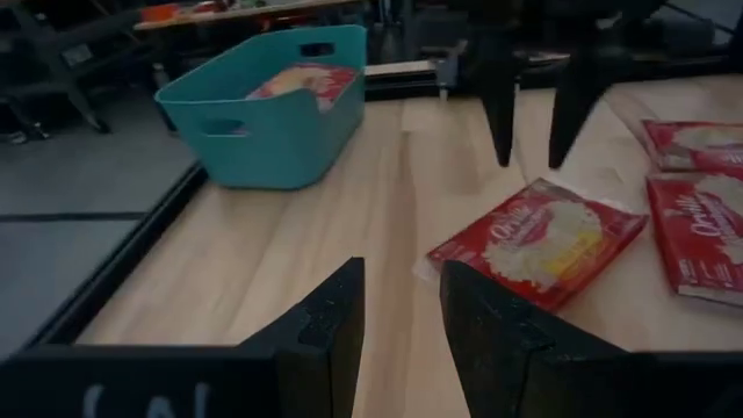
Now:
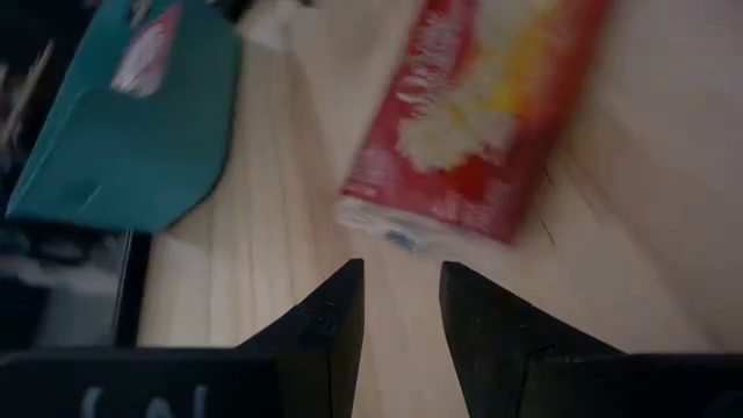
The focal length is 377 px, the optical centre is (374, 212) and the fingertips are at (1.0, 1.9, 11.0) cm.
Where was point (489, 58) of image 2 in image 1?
[548, 243]
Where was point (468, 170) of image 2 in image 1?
[521, 286]
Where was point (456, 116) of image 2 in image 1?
[523, 260]
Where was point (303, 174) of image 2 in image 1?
[391, 229]
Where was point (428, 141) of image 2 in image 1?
[503, 262]
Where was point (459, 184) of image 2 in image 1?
[515, 291]
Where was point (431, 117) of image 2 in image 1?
[508, 252]
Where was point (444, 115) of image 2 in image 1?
[515, 255]
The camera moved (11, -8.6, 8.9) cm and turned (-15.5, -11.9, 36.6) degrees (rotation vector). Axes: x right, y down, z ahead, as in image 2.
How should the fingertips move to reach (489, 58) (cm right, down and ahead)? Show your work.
Match in image 1: (548, 243)
Lens distortion: small
Without the rotation = (548, 243) rotated by (15.5, 11.9, -36.6) degrees = (609, -16)
Disparity in x = 609 - 489 = 120 px
Pixels from centre = 609 - 374 = 235 px
Depth = (focal length * move right - pixels from centre * move ahead) / disparity = (377 * 11 - 235 * 8.9) / 120 = (4147 - 2091.5) / 120 = 2055.5 / 120 = 17.1 cm
Right of the camera = (x - centre x) * depth / focal length = (489 - 374) * 17.1 / 377 = 5.2 cm
Down from the camera = (y - centre y) * depth / focal length = (58 - 212) * 17.1 / 377 = -7.0 cm
Offset = (right, down, depth) - fingertips = (5.2, -7.0, 17.1) - (1.0, 1.9, 11.0) = (4.2, -8.9, 6.1) cm
Would the fingertips close on that exact spot? no
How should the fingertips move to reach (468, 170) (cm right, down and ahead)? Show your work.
Match in image 1: (521, 286)
Lens distortion: small
Without the rotation = (521, 286) rotated by (15.5, 11.9, -36.6) degrees = (604, 49)
Disparity in x = 604 - 468 = 136 px
Pixels from centre = 604 - 374 = 230 px
Depth = (focal length * move right - pixels from centre * move ahead) / disparity = (377 * 11 - 230 * 8.9) / 136 = (4147 - 2047) / 136 = 2100 / 136 = 15.4 cm
Right of the camera = (x - centre x) * depth / focal length = (468 - 374) * 15.4 / 377 = 3.8 cm
Down from the camera = (y - centre y) * depth / focal length = (170 - 212) * 15.4 / 377 = -1.7 cm
Offset = (right, down, depth) - fingertips = (3.8, -1.7, 15.4) - (1.0, 1.9, 11.0) = (2.8, -3.6, 4.4) cm
Would the fingertips close on that exact spot? no
